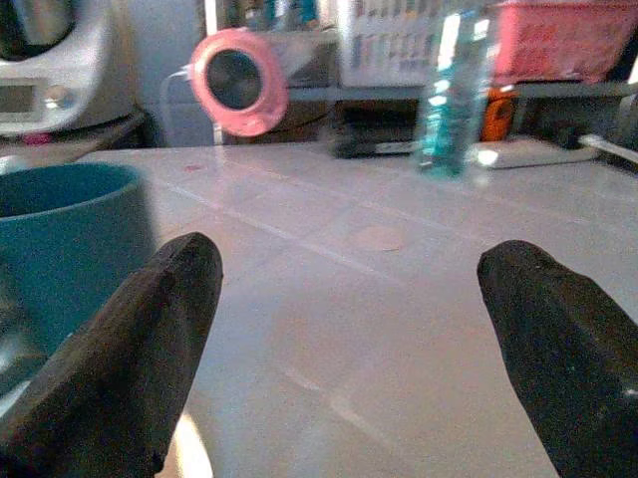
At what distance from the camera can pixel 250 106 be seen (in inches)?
24.15

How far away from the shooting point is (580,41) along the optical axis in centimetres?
58.5

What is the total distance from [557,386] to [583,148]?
23.03 inches

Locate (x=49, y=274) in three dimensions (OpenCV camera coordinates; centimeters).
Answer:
(-10.1, 1.5, 14.9)

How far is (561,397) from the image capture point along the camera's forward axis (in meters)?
0.07

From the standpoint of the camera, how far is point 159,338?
0.220 ft

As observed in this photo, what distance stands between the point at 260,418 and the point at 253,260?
0.478ft

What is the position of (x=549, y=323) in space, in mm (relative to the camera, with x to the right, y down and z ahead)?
(41, 16, 71)

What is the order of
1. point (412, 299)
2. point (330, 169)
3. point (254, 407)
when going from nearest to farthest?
1. point (254, 407)
2. point (412, 299)
3. point (330, 169)

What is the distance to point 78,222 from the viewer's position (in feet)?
0.49

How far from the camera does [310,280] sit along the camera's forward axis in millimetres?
289

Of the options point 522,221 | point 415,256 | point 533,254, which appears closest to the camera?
point 533,254

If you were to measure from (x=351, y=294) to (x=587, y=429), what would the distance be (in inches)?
8.40

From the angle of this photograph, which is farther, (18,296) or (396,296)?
(396,296)

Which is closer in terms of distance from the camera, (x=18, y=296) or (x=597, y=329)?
(x=597, y=329)

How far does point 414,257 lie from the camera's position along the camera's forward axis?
0.32m

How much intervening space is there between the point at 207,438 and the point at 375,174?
385 millimetres

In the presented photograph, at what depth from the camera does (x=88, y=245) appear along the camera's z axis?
15.4cm

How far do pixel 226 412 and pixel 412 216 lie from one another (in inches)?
10.35

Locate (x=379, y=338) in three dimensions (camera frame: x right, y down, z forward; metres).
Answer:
(0.034, 0.061, 0.234)

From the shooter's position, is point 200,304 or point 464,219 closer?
point 200,304

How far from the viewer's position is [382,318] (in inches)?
9.84

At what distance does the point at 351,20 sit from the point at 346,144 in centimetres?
18.0
